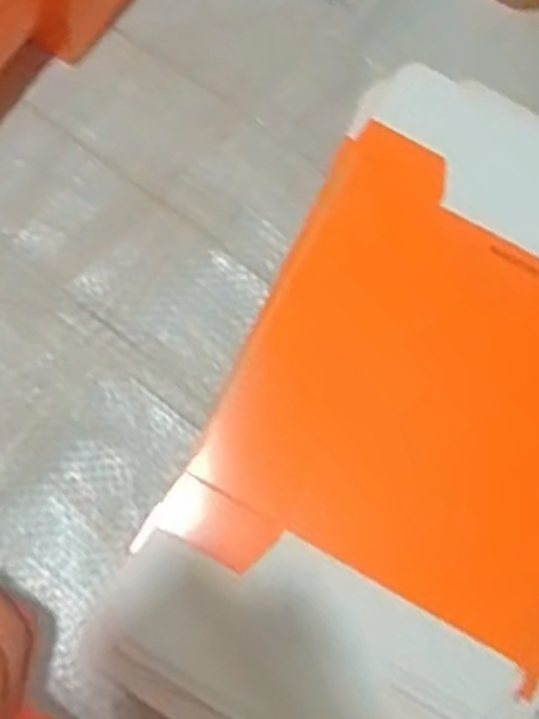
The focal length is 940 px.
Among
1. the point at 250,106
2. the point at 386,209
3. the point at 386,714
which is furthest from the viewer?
the point at 250,106

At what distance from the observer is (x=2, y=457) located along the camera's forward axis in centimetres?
40.3

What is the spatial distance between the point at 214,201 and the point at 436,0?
0.532 feet

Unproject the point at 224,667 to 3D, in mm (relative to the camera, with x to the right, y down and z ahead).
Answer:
(-17, 108, 363)

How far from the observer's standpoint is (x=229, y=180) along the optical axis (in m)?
0.444

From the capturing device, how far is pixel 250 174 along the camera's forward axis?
1.463 ft

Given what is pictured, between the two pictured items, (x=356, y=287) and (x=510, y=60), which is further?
(x=510, y=60)

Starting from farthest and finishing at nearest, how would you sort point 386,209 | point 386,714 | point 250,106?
point 250,106 > point 386,209 > point 386,714

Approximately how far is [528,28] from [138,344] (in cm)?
25.8

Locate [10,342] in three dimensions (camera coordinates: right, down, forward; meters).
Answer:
(-0.115, -0.008, 0.417)

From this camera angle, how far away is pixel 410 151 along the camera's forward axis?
40.8 centimetres

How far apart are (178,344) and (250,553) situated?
9.8cm

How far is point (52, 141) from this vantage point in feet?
1.430

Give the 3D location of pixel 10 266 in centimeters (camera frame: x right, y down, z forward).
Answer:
(-11.8, -4.2, 42.3)

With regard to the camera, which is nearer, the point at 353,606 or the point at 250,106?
the point at 353,606

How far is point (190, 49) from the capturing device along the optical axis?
45.7cm

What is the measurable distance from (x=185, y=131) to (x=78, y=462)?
6.39 inches

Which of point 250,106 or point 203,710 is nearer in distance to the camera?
point 203,710

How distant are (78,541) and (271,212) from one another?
16.9 cm

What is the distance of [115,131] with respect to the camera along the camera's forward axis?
44.2 centimetres

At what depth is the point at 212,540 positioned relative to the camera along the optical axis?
38.0 centimetres

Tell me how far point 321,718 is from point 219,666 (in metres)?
0.039

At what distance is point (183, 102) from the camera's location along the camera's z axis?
45.0cm
